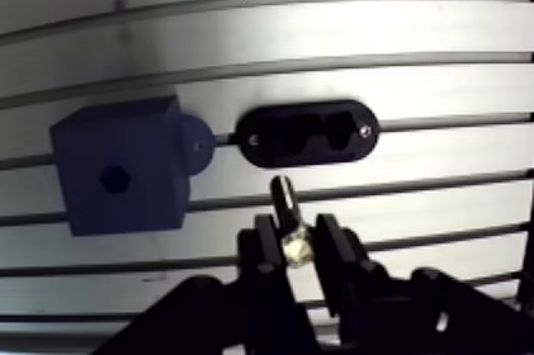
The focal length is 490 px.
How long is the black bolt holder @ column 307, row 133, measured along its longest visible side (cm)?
10.7 cm
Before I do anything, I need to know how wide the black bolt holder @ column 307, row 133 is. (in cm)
4.5 cm
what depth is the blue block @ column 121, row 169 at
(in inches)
11.8 in
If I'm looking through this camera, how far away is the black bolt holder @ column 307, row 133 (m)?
0.333 m
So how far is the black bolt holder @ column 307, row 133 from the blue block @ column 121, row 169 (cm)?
13.0 cm
